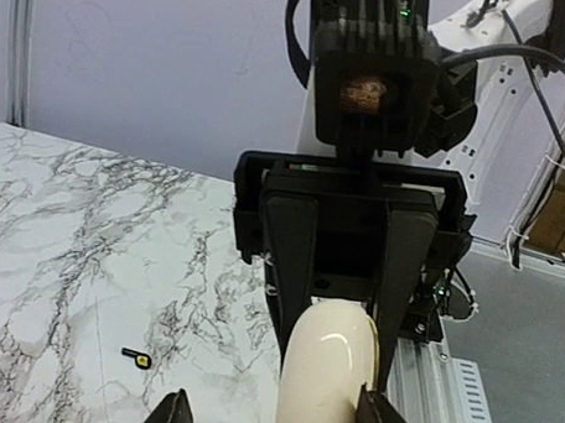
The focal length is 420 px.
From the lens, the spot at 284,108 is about 68 cm away.
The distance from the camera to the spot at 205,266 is 50 cm.
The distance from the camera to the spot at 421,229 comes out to 15 cm.
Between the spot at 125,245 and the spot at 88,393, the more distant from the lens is the spot at 125,245.
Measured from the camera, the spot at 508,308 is 57 cm away.
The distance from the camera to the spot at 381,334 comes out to 13 cm.
